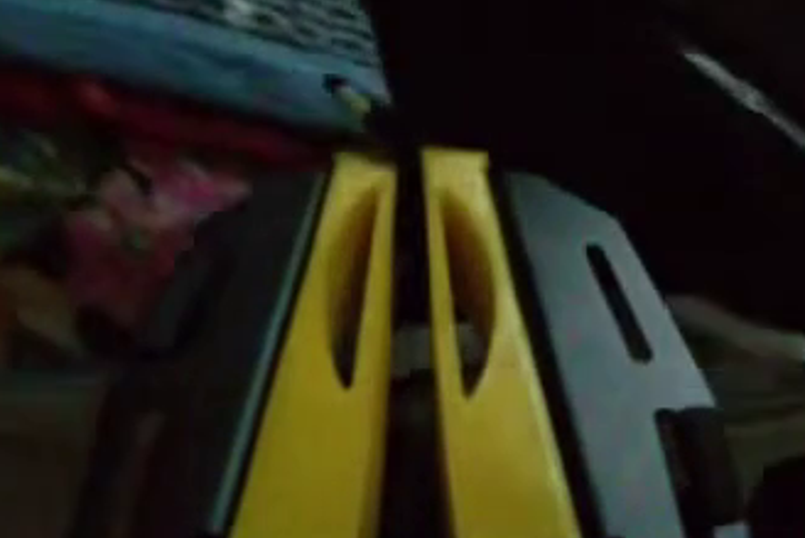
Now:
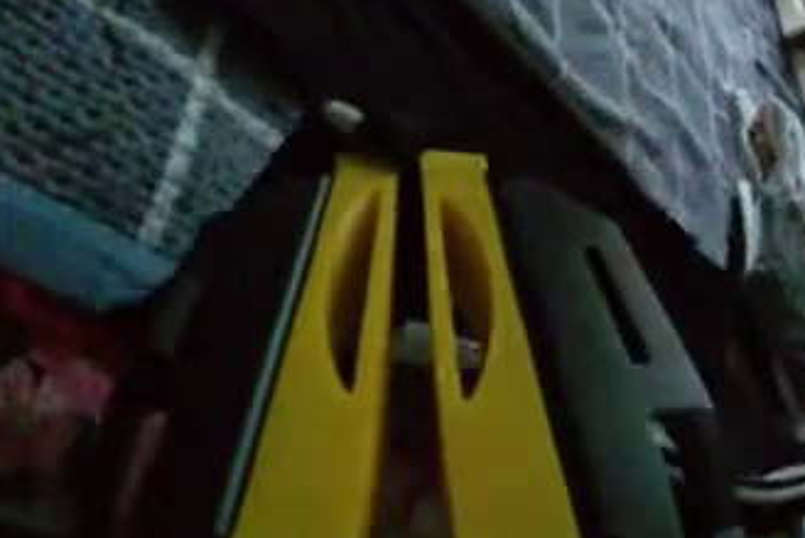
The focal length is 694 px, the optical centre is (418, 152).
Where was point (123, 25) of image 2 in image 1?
out of view
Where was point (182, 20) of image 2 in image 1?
out of view
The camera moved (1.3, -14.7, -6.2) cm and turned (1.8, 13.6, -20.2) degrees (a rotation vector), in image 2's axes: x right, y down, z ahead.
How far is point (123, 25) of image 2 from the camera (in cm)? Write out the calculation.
In image 1: out of view, so can't triangulate
Depth by eye ≈ 40.9 cm
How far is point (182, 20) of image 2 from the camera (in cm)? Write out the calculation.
In image 1: out of view, so can't triangulate
Depth by eye ≈ 44.7 cm
